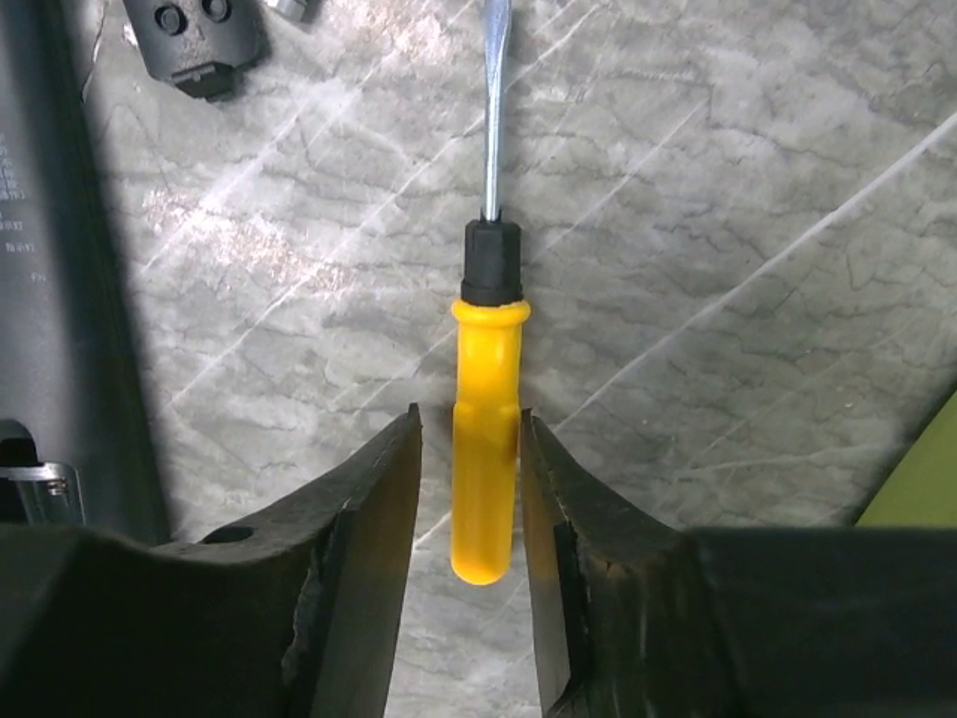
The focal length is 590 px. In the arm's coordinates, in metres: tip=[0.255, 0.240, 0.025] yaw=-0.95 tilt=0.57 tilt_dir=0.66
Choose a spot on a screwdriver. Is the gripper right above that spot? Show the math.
Screwdriver: at (486, 449)
Going straight down, the gripper lands at: (468, 428)
Offset right in the image ~ 0.005 m
Offset up in the image ~ -0.003 m
Image right, in the arm's axes = (cos(yaw), sin(yaw)) = (cos(-0.95), sin(-0.95)) = (0.582, -0.813)
Image up, in the arm's axes = (-sin(yaw), cos(yaw)) = (0.813, 0.582)
Move = offset right * image right + offset up * image up = 0.005 * (0.582, -0.813) + (-0.003) * (0.813, 0.582) = (0.000, -0.006) m
Target = tip + move = (0.255, 0.240) + (0.000, -0.006) = (0.255, 0.234) m
Distance to move = sqrt(0.000**2 + (-0.006)**2) = 0.006 m
Lined up (within 0.02 m)? 0.006 < 0.02, so yes
